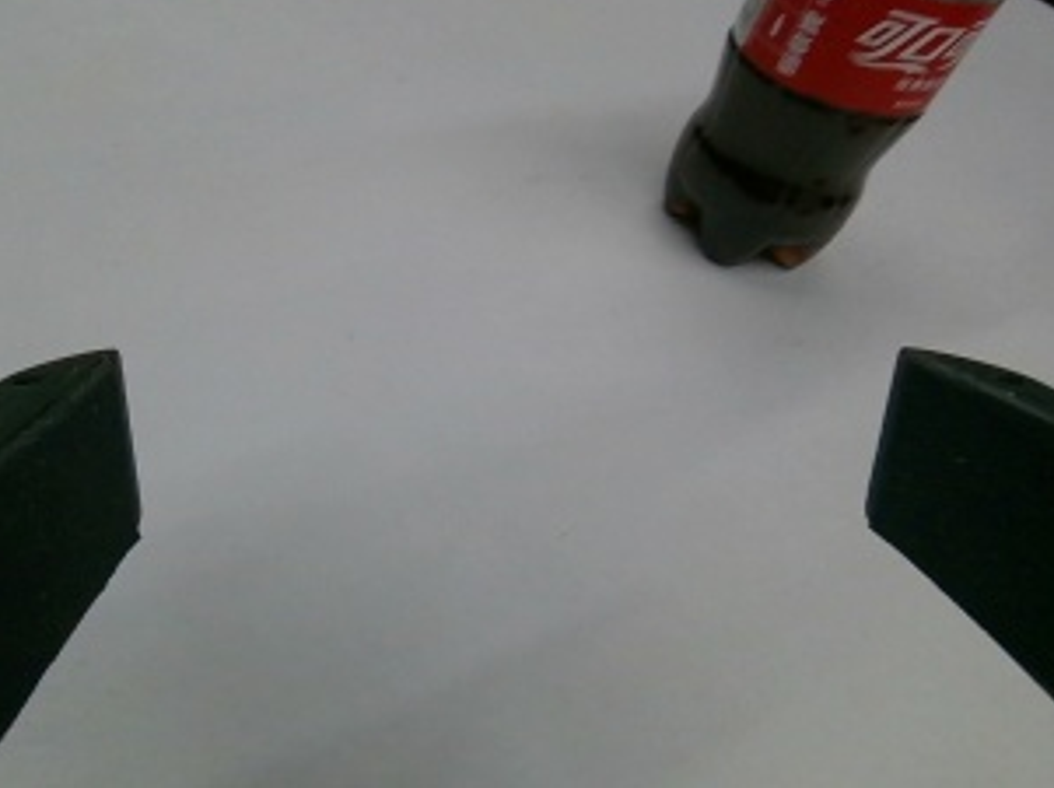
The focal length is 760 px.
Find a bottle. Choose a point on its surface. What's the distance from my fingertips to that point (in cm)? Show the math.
Where the fingertips would meet: at (520, 381), depth ≈ 11.2 cm
Bottle: at (863, 22), depth ≈ 20.2 cm
Forward = object depth - fingertip depth = 20.2 - 11.2 = 9.0 cm
Right of the fingertips ≈ 10.0 cm
Down from the fingertips ≈ -9.5 cm
Total distance = sqrt(forward^2 + right^2 + down^2) = sqrt(9.0^2 + 10.0^2 + (-9.5)^2) = 16.5 cm
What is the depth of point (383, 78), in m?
0.297
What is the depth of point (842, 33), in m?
0.206
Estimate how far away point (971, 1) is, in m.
0.197
